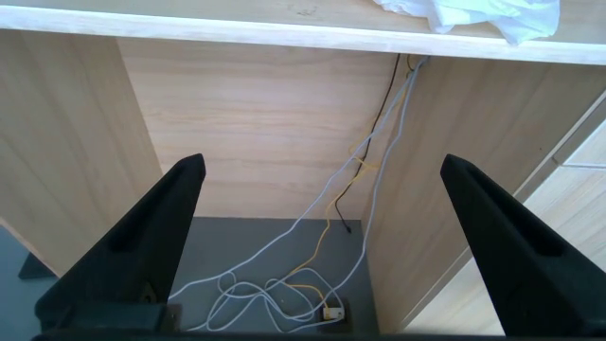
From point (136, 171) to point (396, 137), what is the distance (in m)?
0.737

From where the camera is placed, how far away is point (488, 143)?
520 millimetres

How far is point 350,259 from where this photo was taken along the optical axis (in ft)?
3.764

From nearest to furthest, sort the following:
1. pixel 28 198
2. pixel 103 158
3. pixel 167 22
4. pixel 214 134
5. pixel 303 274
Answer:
1. pixel 167 22
2. pixel 28 198
3. pixel 103 158
4. pixel 214 134
5. pixel 303 274

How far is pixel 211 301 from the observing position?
3.371 feet

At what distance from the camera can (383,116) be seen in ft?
2.892

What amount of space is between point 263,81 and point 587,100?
648mm

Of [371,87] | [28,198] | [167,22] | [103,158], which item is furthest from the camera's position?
[371,87]

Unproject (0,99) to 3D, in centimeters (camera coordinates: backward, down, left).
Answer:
(-45.7, -12.4, 45.2)

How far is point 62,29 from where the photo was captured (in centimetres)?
26.2

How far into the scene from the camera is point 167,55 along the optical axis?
746 millimetres

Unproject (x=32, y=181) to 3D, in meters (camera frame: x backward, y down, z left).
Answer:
(-0.533, -0.003, 0.471)

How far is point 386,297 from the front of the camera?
956 mm

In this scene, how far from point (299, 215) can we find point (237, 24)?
0.999 metres

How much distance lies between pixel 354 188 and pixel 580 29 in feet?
2.802

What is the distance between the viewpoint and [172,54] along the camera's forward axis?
747 millimetres

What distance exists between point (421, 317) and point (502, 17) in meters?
0.716

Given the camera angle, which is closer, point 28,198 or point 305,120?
point 28,198

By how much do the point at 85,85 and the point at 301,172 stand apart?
2.082 feet

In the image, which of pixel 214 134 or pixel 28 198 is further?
pixel 214 134

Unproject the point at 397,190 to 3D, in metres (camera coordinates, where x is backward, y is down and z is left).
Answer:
(-0.891, 0.026, -0.268)

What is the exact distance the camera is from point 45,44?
525mm
